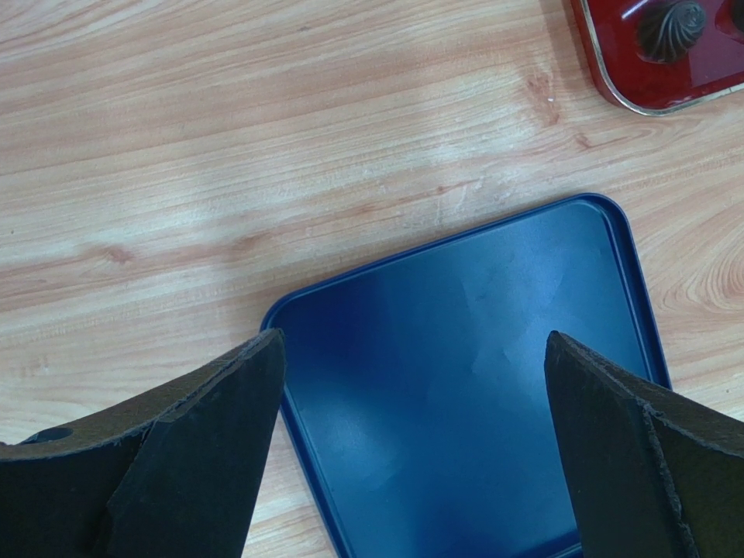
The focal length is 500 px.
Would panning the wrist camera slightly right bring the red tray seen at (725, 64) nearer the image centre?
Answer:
Yes
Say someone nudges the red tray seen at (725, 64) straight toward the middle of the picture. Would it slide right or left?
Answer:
Left
